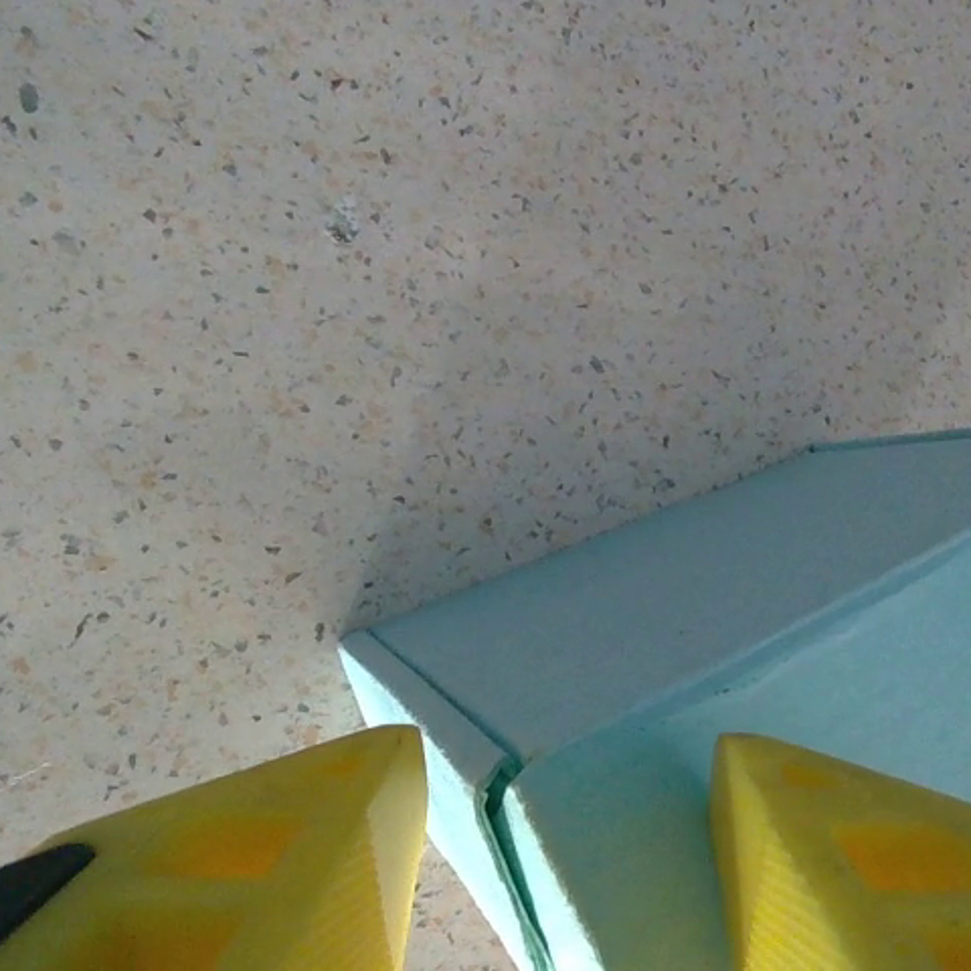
Input: Is the paper box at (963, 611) positioned to the left or right of the gripper in this frame?
[A] right [B] left
Output: A
Input: would 7.4 cm of forward travel leave the gripper short of the paper box
[A] Yes [B] No
Output: B
